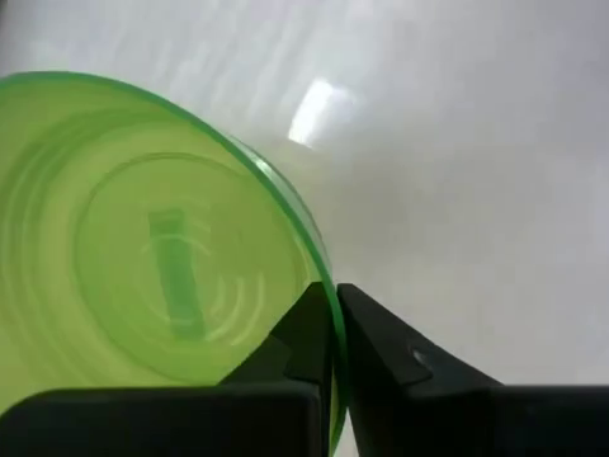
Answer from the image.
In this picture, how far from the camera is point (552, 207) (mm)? Roughly 162 millimeters.
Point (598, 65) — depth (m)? Estimated at 0.153 meters.
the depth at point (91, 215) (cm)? Maybe 13.3 centimeters.
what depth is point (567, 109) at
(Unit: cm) 15.6 centimeters.
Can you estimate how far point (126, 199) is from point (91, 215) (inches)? I get 0.5 inches.
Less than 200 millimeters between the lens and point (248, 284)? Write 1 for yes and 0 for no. 1
